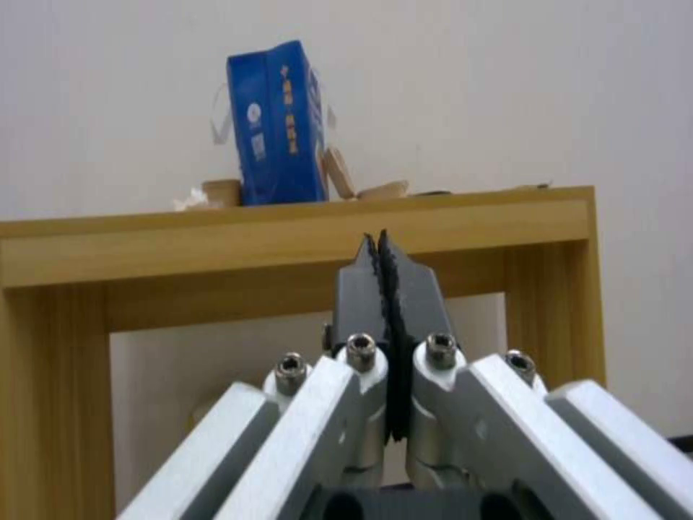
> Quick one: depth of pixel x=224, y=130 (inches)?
38.6in
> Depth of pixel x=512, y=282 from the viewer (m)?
1.164m
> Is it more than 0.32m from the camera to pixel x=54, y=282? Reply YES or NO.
YES
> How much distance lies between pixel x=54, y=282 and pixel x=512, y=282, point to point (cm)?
123.9cm
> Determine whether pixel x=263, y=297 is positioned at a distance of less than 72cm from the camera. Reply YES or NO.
NO
